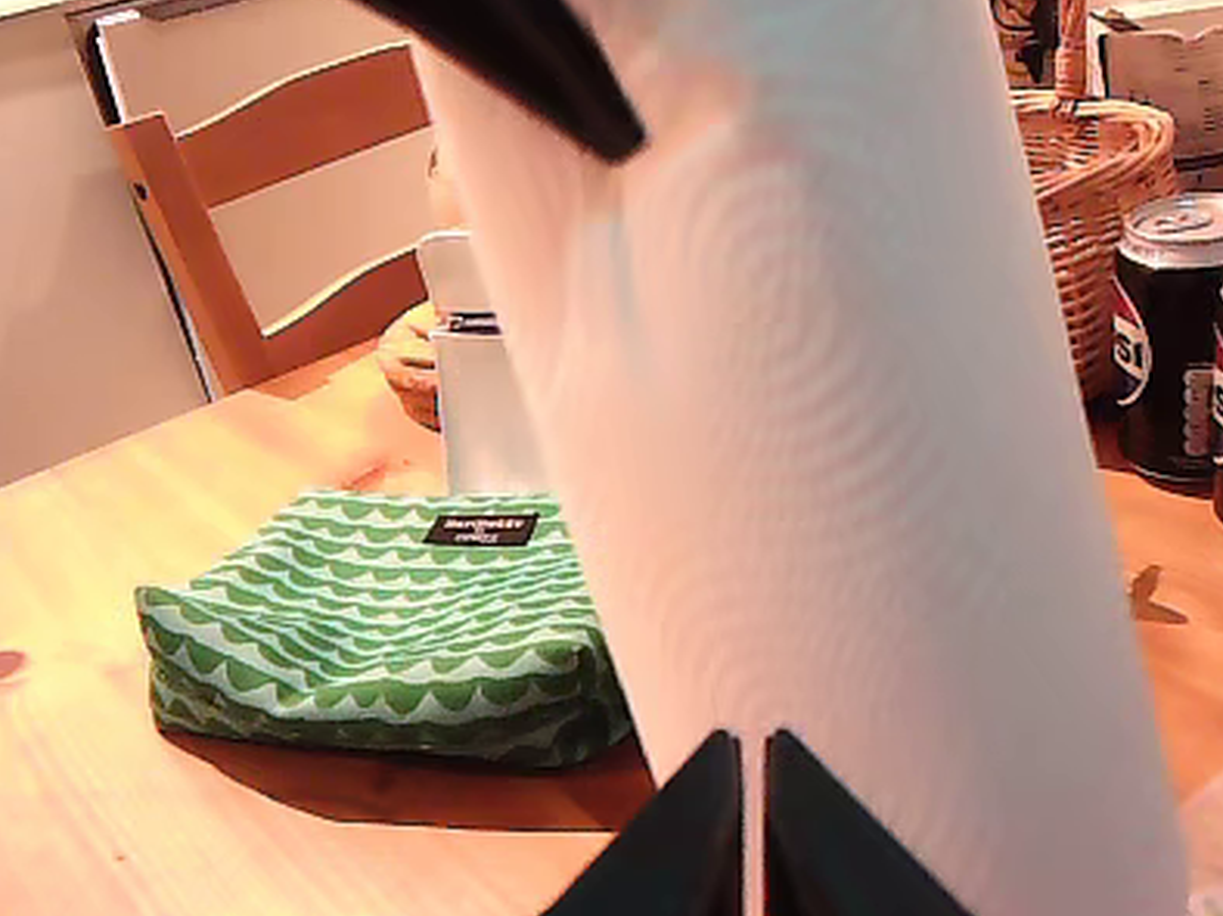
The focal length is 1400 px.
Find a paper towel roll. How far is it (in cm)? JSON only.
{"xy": [786, 333], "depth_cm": 21.4}
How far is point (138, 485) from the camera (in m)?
0.789
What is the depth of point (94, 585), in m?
0.694
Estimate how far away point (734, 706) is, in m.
0.244
